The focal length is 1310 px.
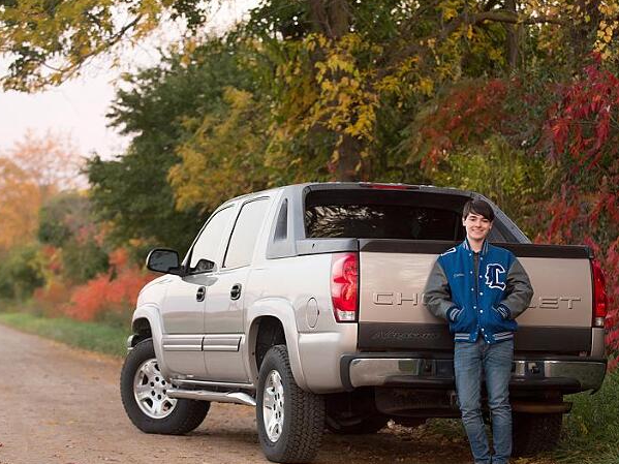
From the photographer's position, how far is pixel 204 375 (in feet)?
36.5

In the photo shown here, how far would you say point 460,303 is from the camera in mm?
8580

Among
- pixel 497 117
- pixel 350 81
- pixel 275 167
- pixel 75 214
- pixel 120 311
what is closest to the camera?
pixel 497 117

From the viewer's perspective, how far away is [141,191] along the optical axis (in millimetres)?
32777

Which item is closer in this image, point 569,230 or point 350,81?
point 569,230

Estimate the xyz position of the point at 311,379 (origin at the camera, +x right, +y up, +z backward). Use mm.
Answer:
(14, -1020, -9022)

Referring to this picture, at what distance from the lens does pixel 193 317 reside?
1127 cm

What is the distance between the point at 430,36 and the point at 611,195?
7.40 meters

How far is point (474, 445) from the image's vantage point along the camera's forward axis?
28.8 ft

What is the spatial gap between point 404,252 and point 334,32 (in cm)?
962

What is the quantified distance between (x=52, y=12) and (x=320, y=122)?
12.7ft

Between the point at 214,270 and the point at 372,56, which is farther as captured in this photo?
the point at 372,56

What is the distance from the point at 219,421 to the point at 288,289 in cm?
486

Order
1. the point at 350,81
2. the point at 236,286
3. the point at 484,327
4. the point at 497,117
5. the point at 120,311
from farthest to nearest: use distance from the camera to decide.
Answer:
the point at 120,311
the point at 350,81
the point at 497,117
the point at 236,286
the point at 484,327

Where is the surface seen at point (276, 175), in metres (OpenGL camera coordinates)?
(-0.55, 0.95, -21.92)

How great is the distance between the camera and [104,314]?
132ft

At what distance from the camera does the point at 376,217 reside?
1050cm

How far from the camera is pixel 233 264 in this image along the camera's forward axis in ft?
35.6

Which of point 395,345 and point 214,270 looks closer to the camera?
point 395,345

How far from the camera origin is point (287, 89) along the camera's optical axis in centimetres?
1882

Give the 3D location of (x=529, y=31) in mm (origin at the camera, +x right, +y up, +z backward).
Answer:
(3034, 2764, -18096)

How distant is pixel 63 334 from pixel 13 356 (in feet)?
27.5

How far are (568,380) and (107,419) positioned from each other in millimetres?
6126
